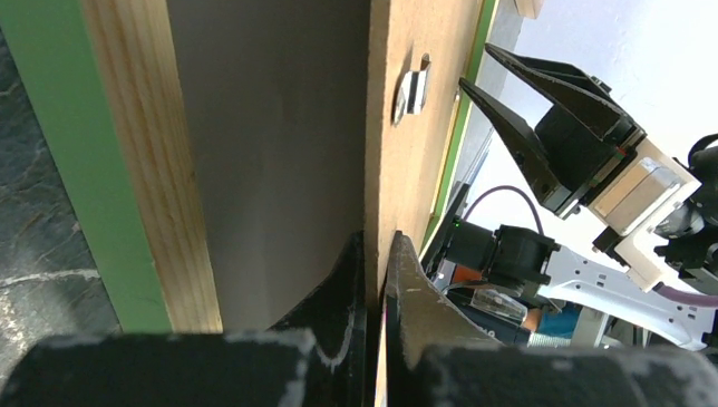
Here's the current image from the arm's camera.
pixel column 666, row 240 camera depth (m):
0.377
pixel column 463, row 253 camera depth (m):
0.670
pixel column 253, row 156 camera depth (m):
0.155
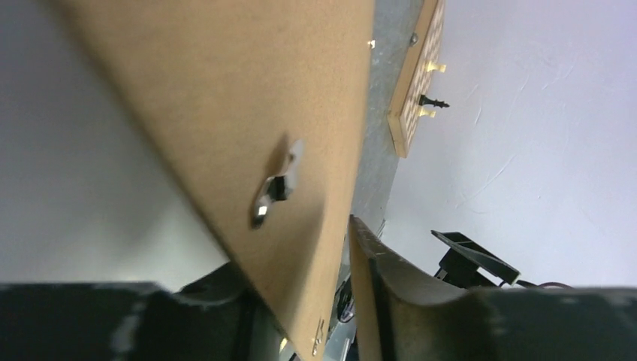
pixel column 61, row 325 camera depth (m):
0.031
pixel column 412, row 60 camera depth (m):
0.572
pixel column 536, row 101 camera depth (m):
0.787
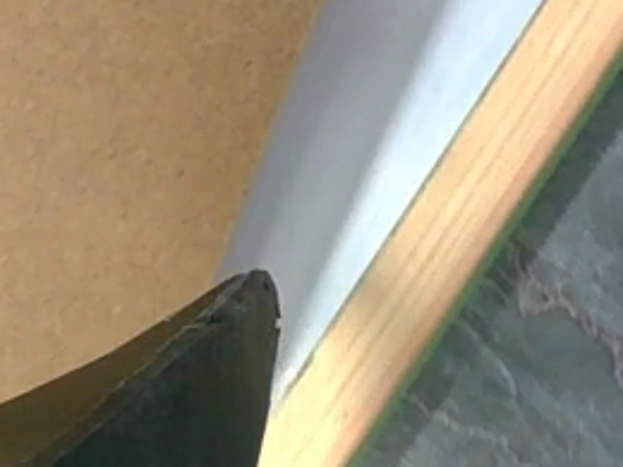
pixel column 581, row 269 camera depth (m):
0.183
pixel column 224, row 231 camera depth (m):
0.190
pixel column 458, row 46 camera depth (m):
0.180
